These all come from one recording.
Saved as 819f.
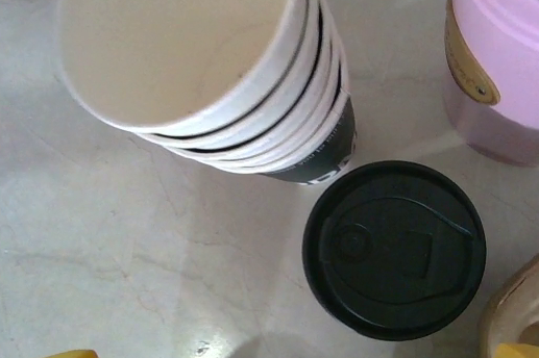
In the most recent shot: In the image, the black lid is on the right.
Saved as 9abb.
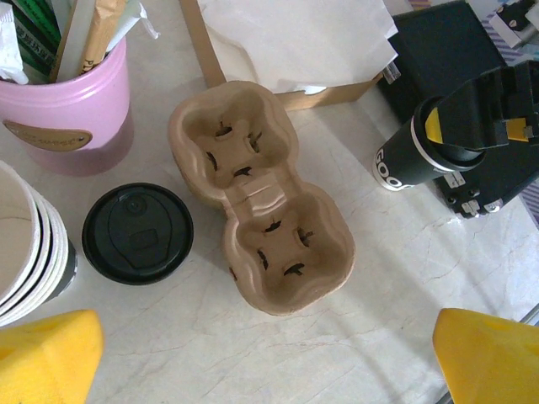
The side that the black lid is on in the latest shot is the left.
